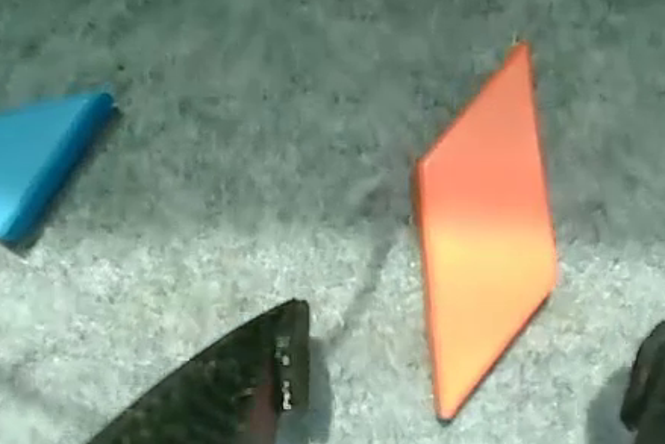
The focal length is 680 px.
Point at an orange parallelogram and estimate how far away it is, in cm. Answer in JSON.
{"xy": [488, 229], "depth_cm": 13.4}
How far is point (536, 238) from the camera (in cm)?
13.4
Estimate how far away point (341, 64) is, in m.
0.149
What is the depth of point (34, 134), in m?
0.135
